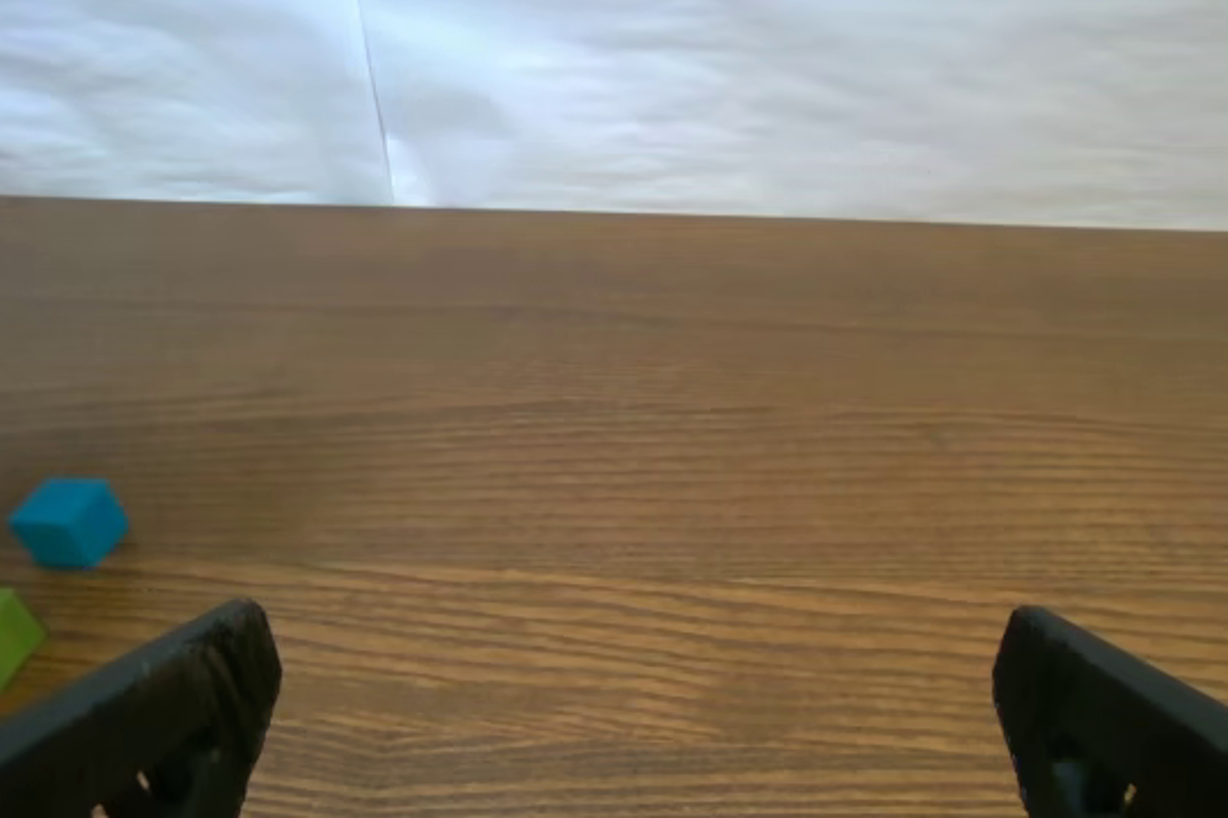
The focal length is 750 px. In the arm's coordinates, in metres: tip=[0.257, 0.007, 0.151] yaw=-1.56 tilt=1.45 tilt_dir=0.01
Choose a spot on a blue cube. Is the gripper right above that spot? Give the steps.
Blue cube: pixel (69, 521)
Spot straight below the gripper: below the image
Offset right in the image ≈ -0.230 m
Offset up in the image ≈ 0.154 m
Image right, in the arm's axes = (cos(yaw), sin(yaw)) = (cos(-1.56), sin(-1.56)) = (0.011, -1.000)
Image up, in the arm's axes = (-sin(yaw), cos(yaw)) = (1.000, 0.011)
Move = offset right × image right + offset up × image up = -0.230 × (0.011, -1.000) + 0.154 × (1.000, 0.011) = (0.151, 0.232) m
New position = tip + move = (0.257, 0.007) + (0.151, 0.232) = (0.408, 0.239) m
Length of the move = √(0.151² + 0.232²) = 0.277 m
Lined up (within 0.02 m)? 0.277 ≥ 0.02, so no
